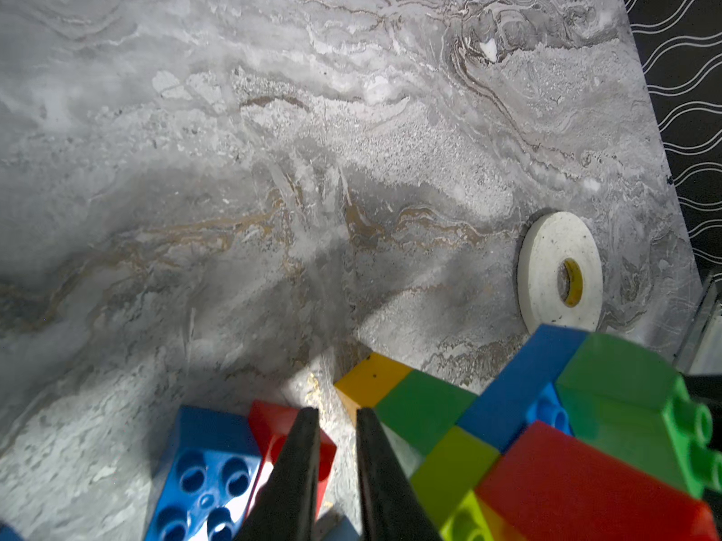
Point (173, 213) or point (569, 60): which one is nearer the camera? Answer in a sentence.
Point (173, 213) is nearer.
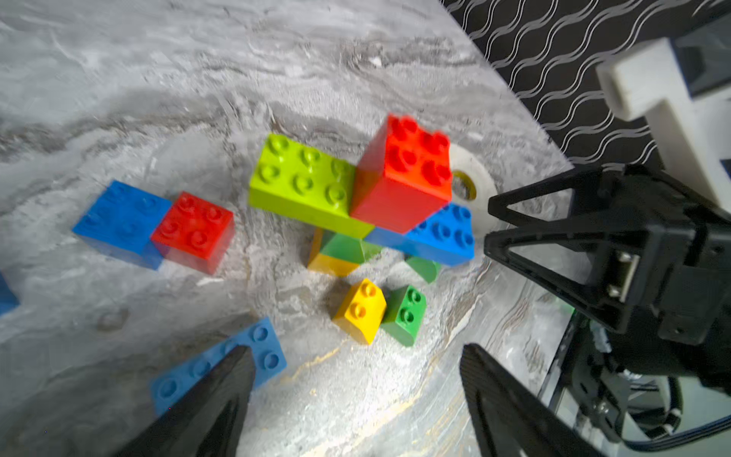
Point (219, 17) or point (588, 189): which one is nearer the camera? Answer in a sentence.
Point (588, 189) is nearer.
